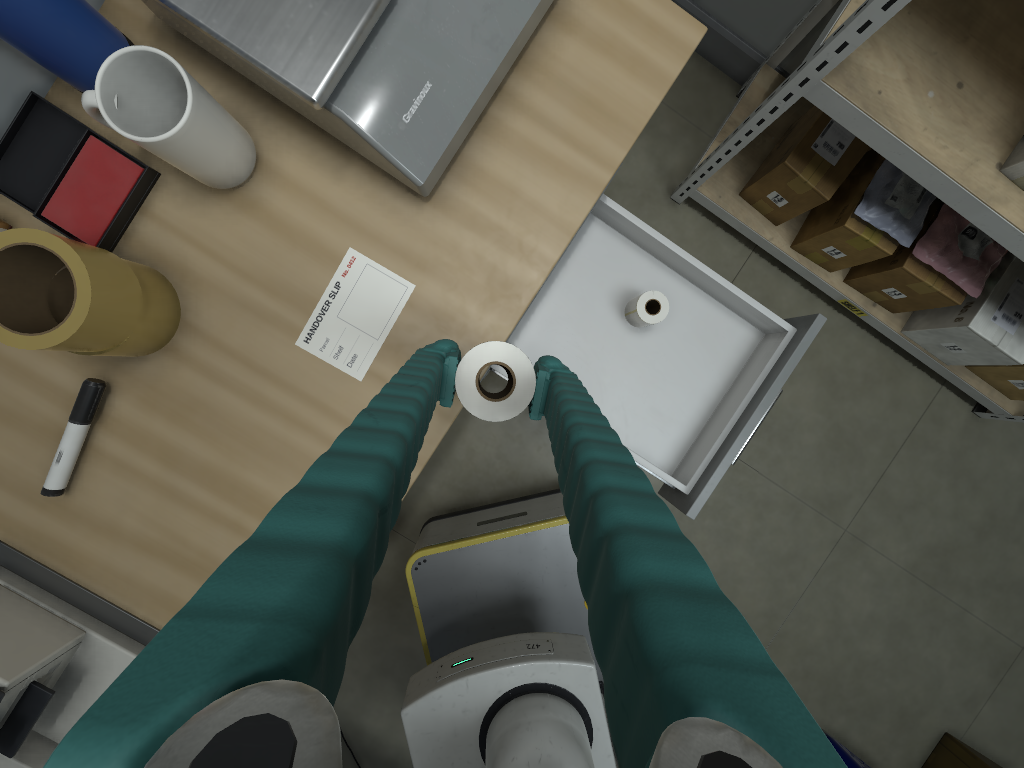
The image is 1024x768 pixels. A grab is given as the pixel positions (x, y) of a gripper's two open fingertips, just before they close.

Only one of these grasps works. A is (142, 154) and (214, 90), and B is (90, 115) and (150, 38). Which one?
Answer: A

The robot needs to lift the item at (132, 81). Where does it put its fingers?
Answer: [[144, 155], [202, 78]]

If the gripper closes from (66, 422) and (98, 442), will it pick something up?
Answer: Yes

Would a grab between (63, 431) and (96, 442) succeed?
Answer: Yes

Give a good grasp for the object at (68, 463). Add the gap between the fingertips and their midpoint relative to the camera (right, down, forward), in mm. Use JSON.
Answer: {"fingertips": [[67, 404], [112, 423]], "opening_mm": 51, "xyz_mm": [-469, 33, 420]}

